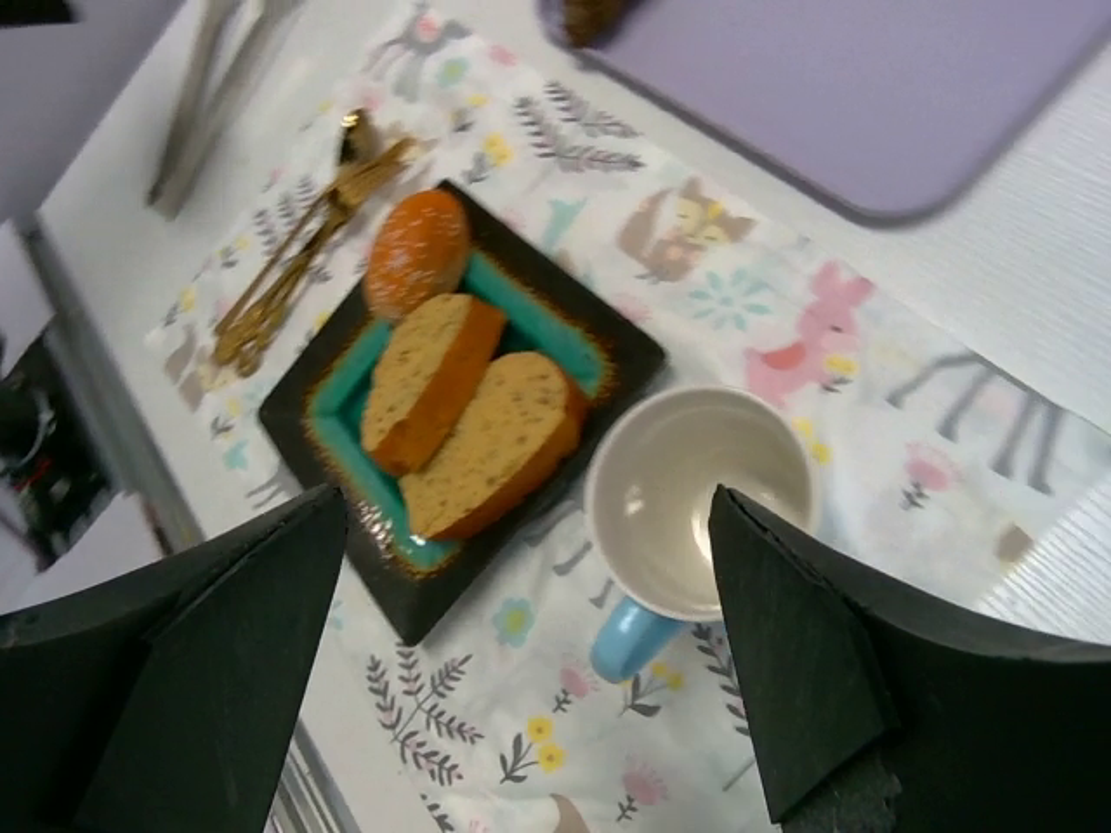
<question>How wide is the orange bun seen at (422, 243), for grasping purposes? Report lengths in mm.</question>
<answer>My estimate is 54 mm.</answer>
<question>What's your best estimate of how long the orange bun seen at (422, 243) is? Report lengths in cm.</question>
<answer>Maybe 8.0 cm.</answer>
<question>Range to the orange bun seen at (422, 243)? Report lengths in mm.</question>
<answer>Roughly 392 mm from the viewpoint.</answer>
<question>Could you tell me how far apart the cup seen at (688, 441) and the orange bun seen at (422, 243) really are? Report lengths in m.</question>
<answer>It comes to 0.214 m.</answer>
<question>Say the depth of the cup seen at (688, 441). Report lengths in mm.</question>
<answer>I'd say 260 mm.</answer>
